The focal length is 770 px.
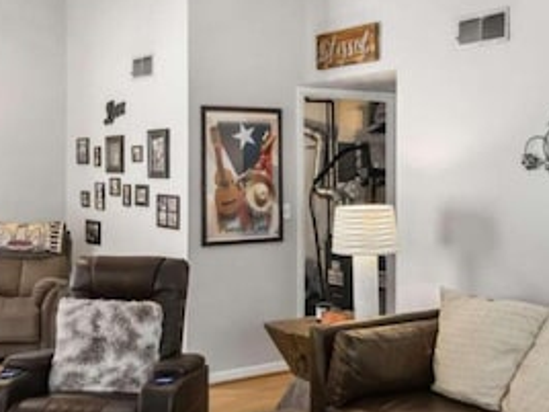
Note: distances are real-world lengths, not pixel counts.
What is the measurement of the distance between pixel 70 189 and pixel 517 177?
13.7ft

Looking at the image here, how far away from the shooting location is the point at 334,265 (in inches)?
251

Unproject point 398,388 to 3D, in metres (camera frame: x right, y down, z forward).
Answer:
(0.57, 0.84, 3.63)

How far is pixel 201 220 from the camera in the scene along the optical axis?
527cm

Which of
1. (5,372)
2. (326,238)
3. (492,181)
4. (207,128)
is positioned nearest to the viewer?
(5,372)

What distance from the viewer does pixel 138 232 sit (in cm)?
582

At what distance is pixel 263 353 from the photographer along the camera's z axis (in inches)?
218

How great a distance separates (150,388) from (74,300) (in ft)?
2.45

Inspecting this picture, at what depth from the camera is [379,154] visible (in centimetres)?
639

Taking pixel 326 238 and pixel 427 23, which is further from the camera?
pixel 326 238

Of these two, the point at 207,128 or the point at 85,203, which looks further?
the point at 85,203

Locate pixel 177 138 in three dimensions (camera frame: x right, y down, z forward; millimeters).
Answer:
(-667, -465, 5271)

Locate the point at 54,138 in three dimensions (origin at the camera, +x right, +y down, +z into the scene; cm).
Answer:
(-196, -61, 685)

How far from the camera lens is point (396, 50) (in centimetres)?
480

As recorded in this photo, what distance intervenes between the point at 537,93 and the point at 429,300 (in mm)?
1392

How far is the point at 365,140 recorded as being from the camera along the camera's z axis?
20.9 ft

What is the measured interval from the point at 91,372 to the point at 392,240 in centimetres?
184

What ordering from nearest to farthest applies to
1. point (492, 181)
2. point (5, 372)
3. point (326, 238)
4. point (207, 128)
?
point (5, 372) < point (492, 181) < point (207, 128) < point (326, 238)

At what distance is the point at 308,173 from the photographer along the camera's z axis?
633 cm

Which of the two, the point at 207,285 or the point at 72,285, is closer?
the point at 72,285

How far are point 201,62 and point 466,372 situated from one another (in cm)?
276

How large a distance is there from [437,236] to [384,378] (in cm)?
125

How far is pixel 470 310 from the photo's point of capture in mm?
3690
